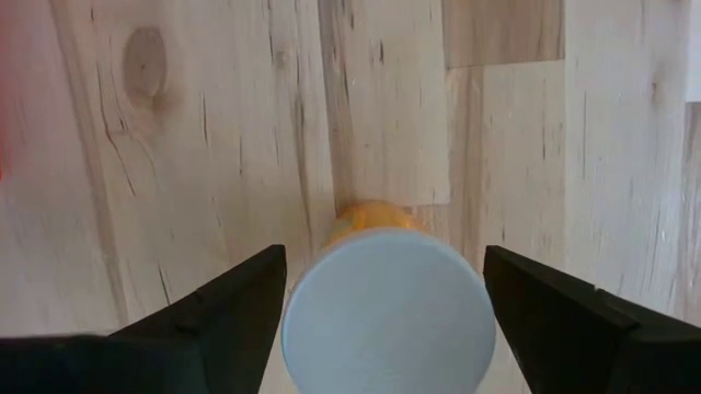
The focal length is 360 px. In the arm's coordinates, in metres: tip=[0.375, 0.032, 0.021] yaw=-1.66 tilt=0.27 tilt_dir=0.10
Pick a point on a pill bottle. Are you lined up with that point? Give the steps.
Pill bottle: at (382, 301)
Going straight down, the gripper lands at: (391, 258)
Error right in the image ≈ -0.003 m
Error up in the image ≈ 0.002 m
Image right, in the arm's axes = (cos(yaw), sin(yaw)) = (cos(-1.66), sin(-1.66)) = (-0.089, -0.996)
Image up, in the arm's axes = (-sin(yaw), cos(yaw)) = (0.996, -0.089)
Move = error right × image right + error up × image up = -0.003 × (-0.089, -0.996) + 0.002 × (0.996, -0.089) = (0.002, 0.003) m
Goal = tip + move = (0.375, 0.032) + (0.002, 0.003) = (0.377, 0.035) m
Length of the move = √(0.002² + 0.003²) = 0.004 m
Lined up (within 0.02 m)? 0.004 < 0.02, so yes
